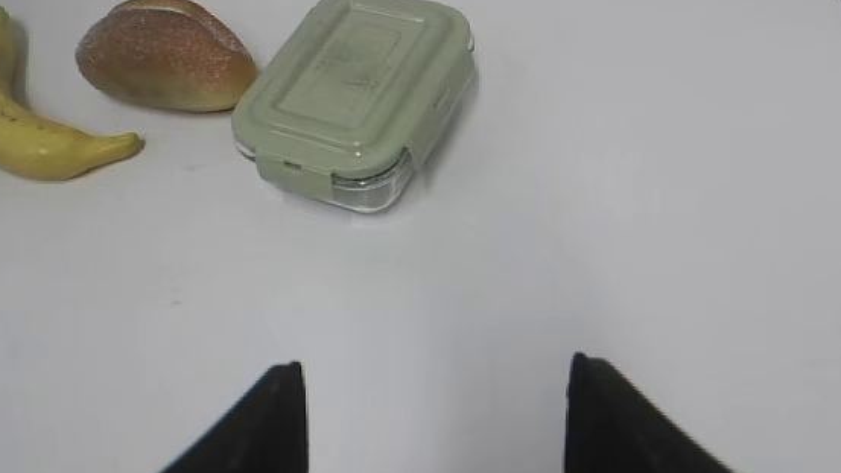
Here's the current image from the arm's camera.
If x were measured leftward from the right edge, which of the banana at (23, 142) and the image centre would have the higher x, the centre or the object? the object
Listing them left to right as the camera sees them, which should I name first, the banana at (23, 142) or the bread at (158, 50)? the banana
